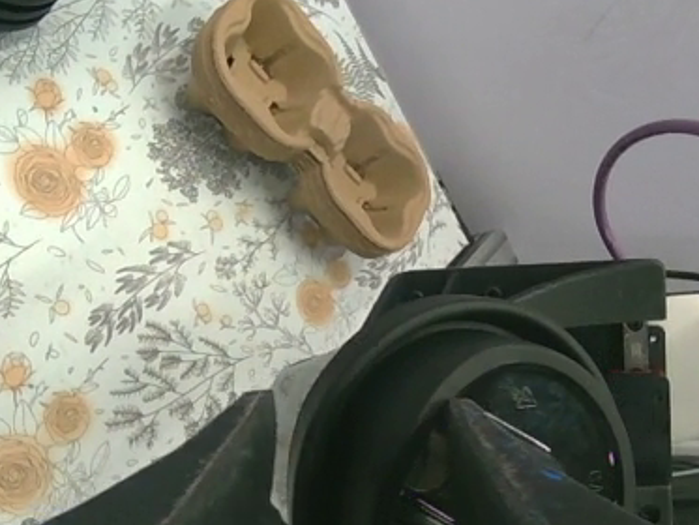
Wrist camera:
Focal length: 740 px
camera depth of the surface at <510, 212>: 79 centimeters
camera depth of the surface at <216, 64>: 48 centimeters
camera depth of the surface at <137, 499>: 9 centimeters
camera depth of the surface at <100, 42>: 50 centimeters
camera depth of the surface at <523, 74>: 71 centimeters
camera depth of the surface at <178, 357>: 48 centimeters
